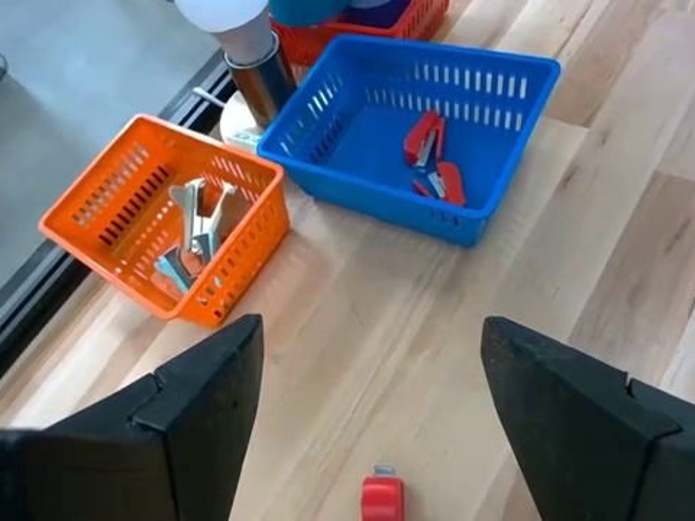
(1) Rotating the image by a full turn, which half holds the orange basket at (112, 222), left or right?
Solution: left
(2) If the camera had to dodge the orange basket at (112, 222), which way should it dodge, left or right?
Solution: right
